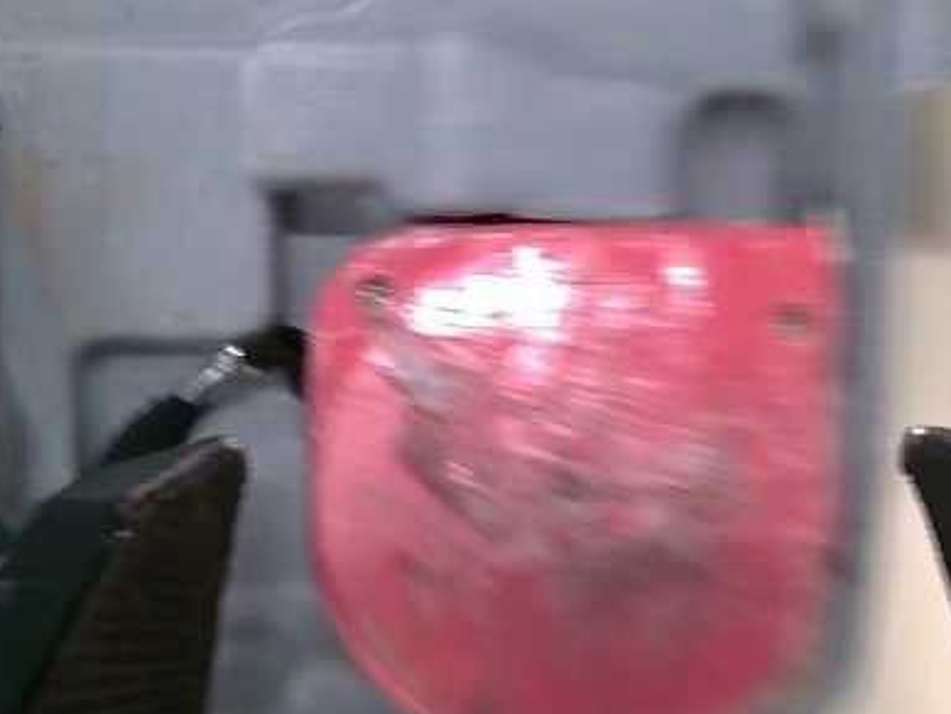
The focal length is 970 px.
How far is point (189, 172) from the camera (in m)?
0.108
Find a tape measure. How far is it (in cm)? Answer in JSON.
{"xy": [567, 536], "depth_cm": 10.0}
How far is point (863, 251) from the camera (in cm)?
11.5
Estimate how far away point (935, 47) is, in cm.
10.6
